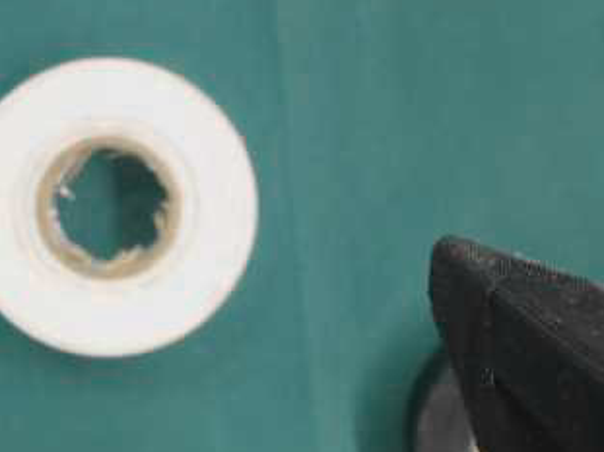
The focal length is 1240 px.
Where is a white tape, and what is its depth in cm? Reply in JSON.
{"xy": [131, 305], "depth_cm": 31.7}
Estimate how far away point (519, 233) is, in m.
0.337
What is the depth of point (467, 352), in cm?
15.1
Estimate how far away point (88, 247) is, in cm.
33.6
